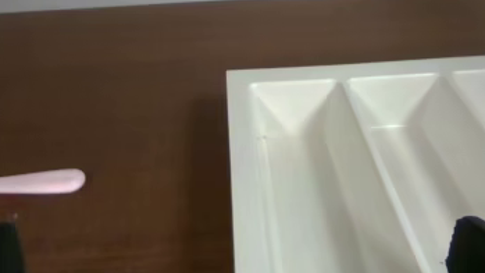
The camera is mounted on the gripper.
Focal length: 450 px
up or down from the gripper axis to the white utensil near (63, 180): Down
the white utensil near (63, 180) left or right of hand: Left
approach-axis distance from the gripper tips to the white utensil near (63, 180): 20.3 centimetres
